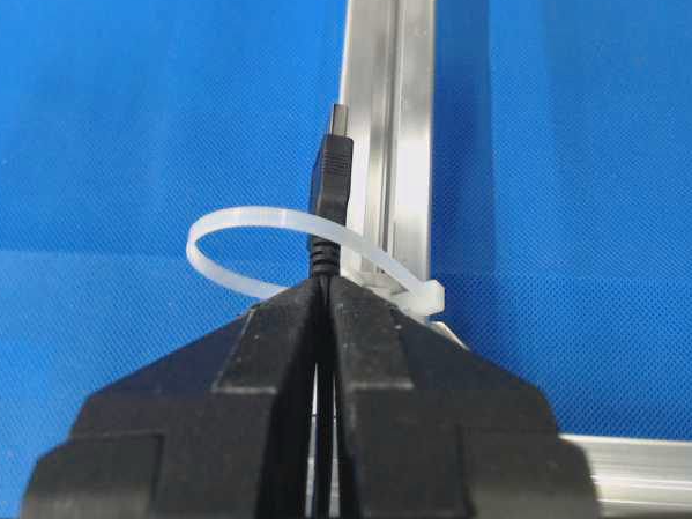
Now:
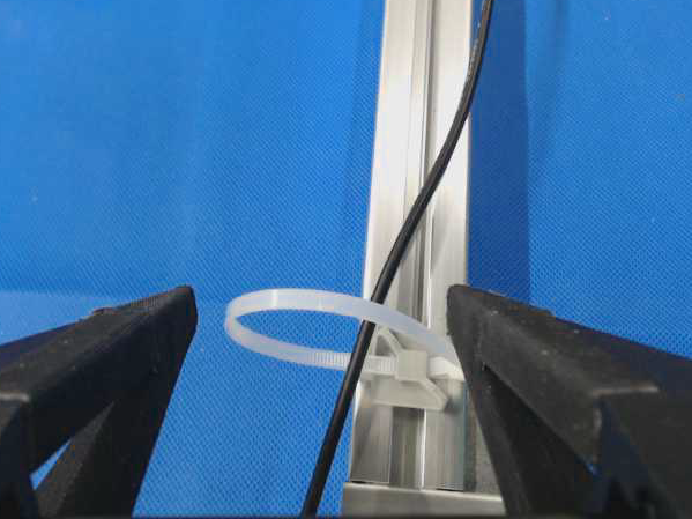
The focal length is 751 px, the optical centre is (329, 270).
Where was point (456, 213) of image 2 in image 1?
[421, 161]
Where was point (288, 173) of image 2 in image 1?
[257, 136]
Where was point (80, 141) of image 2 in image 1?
[50, 108]
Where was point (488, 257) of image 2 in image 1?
[453, 212]
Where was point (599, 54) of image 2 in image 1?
[559, 23]
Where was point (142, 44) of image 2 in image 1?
[113, 16]
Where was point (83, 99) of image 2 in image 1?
[54, 68]
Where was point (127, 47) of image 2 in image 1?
[98, 20]
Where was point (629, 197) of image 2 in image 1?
[590, 154]
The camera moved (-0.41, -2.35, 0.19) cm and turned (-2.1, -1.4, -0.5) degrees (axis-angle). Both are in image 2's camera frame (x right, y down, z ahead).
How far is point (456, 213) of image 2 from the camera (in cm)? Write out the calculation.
Match in image 1: (421, 161)
Lens distortion: small
With the camera's turn undone = (421, 161) rotated by (2.1, 1.4, 0.5) degrees = (441, 133)
Shift in y = 133 − 213 = -80 px
Pixels from centre = 133 − 270 = -137 px
Depth = (focal length × move down − pixels from centre × move ahead) ÷ shift = (751 × (-2.35) − (-137) × 0.19) ÷ (-80) = (-1764.85 − (-26.03)) ÷ (-80) = -1738.82 ÷ (-80) = 21.7 cm
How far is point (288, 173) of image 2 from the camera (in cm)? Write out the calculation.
Match in image 1: (257, 136)
Lens distortion: small
With the camera's turn undone = (257, 136) rotated by (2.1, 1.4, 0.5) degrees = (276, 107)
Shift in y = 107 − 173 = -66 px
Pixels from centre = 107 − 270 = -163 px
Depth = (focal length × move down − pixels from centre × move ahead) ÷ shift = (751 × (-2.35) − (-163) × 0.19) ÷ (-66) = (-1764.85 − (-30.97)) ÷ (-66) = -1733.88 ÷ (-66) = 26.3 cm
